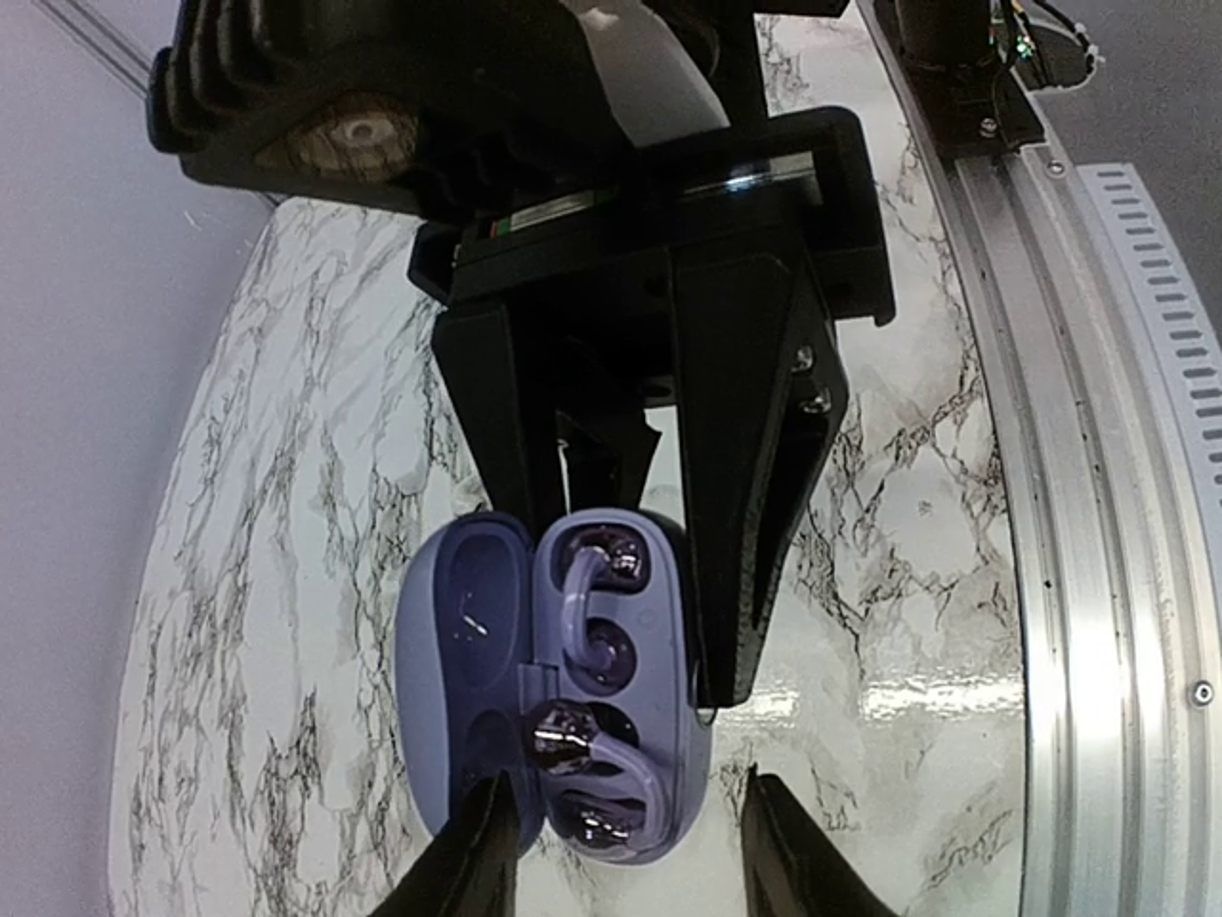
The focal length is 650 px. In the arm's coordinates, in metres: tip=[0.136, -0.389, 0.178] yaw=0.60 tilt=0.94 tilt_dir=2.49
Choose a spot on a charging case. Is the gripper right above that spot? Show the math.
Charging case: at (482, 660)
Where the gripper would land: (636, 806)
Gap right in the picture ≈ -0.020 m
Gap up in the picture ≈ 0.024 m
Picture right, in the arm's axes = (cos(yaw), sin(yaw)) = (cos(0.60), sin(0.60)) = (0.825, 0.565)
Picture up, in the arm's axes = (-sin(yaw), cos(yaw)) = (-0.565, 0.825)
Move = gap right × picture right + gap up × picture up = -0.020 × (0.825, 0.565) + 0.024 × (-0.565, 0.825) = (-0.030, 0.008) m
Goal = tip + move = (0.136, -0.389) + (-0.030, 0.008) = (0.106, -0.381) m
Length of the move = √((-0.030)² + 0.008²) = 0.031 m
Lined up (within 0.02 m)? 0.031 ≥ 0.02, so no
